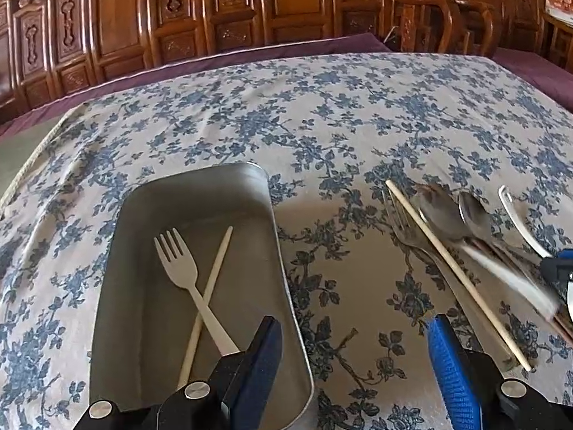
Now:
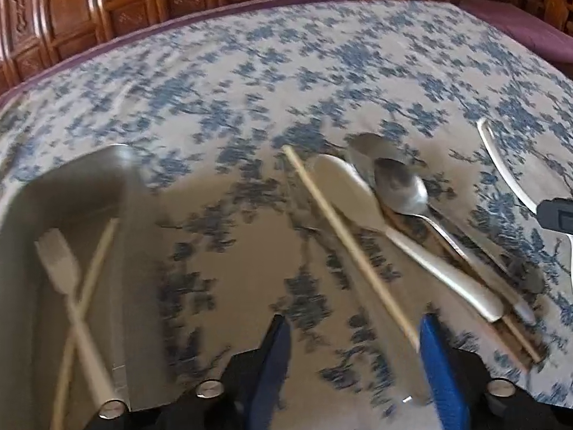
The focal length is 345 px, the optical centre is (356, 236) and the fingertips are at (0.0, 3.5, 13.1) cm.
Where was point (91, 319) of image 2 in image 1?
[216, 310]
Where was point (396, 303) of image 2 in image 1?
[482, 299]
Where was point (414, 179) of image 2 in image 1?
[486, 211]
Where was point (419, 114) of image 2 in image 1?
[477, 160]
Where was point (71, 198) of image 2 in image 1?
[186, 204]
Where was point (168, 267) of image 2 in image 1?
[291, 270]
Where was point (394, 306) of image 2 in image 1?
[481, 302]
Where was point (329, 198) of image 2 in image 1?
[426, 223]
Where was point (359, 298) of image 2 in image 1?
[453, 296]
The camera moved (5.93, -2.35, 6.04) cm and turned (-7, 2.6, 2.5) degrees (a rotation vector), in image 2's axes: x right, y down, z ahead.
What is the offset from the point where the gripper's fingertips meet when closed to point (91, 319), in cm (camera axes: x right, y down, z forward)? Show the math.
Same point in image 1: (216, 310)
Lens distortion: too large to triangulate
Depth by eye ≈ 16.8 cm
Right of the camera ≈ -16.9 cm
Down from the camera ≈ 5.3 cm
Offset = (right, down, depth) - fingertips = (-16.9, 5.3, 16.8) - (0.0, 3.5, 13.1) = (-16.9, 1.8, 3.7) cm
Is that point where the fingertips would close? no
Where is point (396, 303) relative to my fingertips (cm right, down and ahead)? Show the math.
Same point in image 1: (482, 299)
Lens distortion: too large to triangulate
Depth by eye ≈ 18.5 cm
Right of the camera = (x - centre x) * depth / focal length = (396 - 356) * 18.5 / 345 = 2.1 cm
Down from the camera = (y - centre y) * depth / focal length = (303 - 236) * 18.5 / 345 = 3.6 cm
Offset = (right, down, depth) - fingertips = (2.1, 3.6, 18.5) - (0.0, 3.5, 13.1) = (2.1, 0.1, 5.4) cm
Is that point where the fingertips would close? no
